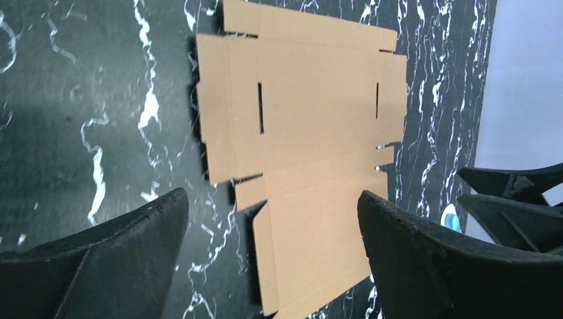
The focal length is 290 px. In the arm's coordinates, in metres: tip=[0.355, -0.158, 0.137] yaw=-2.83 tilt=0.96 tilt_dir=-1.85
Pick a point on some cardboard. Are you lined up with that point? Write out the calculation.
Cardboard: pixel (301, 86)
Spot straight below the gripper: (183, 168)
Gap right in the image ≈ 0.132 m
Gap up in the image ≈ 0.078 m
Image right, in the arm's axes = (cos(yaw), sin(yaw)) = (cos(-2.83), sin(-2.83)) = (-0.952, -0.307)
Image up, in the arm's axes = (-sin(yaw), cos(yaw)) = (0.307, -0.952)
Move = gap right × image right + gap up × image up = 0.132 × (-0.952, -0.307) + 0.078 × (0.307, -0.952) = (-0.102, -0.115) m
Goal = tip + move = (0.355, -0.158) + (-0.102, -0.115) = (0.253, -0.273) m
Length of the move = √((-0.102)² + (-0.115)²) = 0.154 m
Lined up (within 0.02 m)? 0.154 ≥ 0.02, so no
